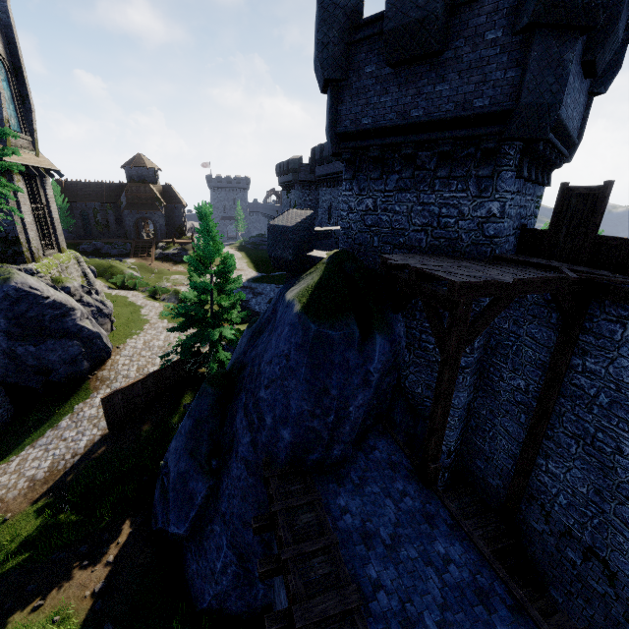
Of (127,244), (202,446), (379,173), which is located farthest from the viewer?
(127,244)

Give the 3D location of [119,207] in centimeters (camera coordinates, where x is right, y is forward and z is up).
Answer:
(-3377, 5444, 1846)

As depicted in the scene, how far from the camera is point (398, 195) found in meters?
9.14

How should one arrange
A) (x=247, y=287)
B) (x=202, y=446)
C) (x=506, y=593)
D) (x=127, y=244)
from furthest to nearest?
(x=127, y=244) > (x=247, y=287) > (x=202, y=446) > (x=506, y=593)

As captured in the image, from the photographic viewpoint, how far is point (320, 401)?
7820mm

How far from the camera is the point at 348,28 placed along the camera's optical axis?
8.44m

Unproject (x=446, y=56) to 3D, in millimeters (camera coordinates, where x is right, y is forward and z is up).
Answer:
(2996, 7129, 5848)

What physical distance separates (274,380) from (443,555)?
17.4ft

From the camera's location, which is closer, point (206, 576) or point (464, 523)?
point (464, 523)

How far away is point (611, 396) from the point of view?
676cm

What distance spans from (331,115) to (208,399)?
10.2 metres

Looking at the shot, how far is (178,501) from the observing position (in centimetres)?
1091

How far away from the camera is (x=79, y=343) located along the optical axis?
17.7 m

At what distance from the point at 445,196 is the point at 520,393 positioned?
585 cm

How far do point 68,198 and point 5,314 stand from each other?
161 feet

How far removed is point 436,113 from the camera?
24.7 ft

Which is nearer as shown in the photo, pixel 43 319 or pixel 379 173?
pixel 379 173

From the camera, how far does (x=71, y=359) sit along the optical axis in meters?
17.5

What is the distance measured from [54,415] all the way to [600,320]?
2316 cm

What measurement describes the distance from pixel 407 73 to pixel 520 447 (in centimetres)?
1045

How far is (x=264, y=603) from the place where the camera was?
9508 mm

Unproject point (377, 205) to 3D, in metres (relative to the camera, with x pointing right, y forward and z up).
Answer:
(1.95, 9.66, 3.34)
